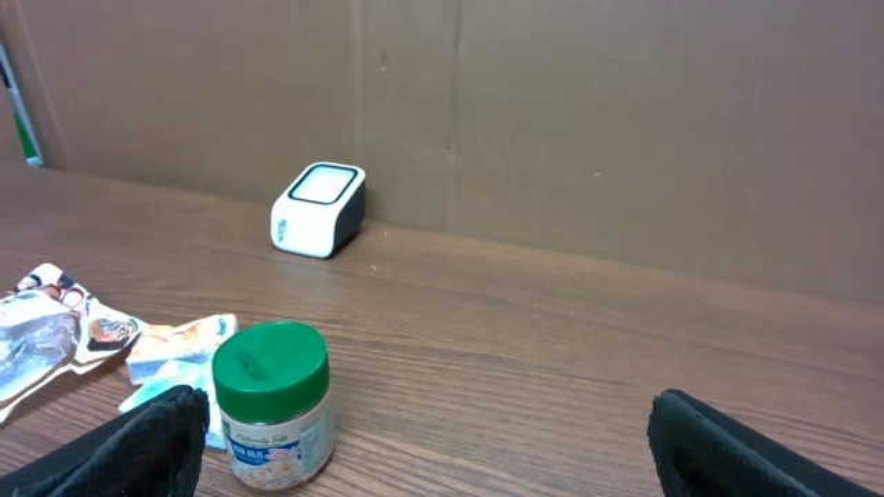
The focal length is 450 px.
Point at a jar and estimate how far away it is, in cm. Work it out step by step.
Position in the image: (271, 359)
Opposite edges: (221, 412), (329, 400)
Apparent size = sqrt((329 - 221)**2 + (412 - 400)**2) = 109 px
Actual size ~ 5.8 cm
Depth = focal length * actual size / apparent size = 450 * 5.8 / 109 = 23.9 cm
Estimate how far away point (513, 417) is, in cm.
33.8
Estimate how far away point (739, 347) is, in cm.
43.4
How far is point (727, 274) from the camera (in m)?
0.563
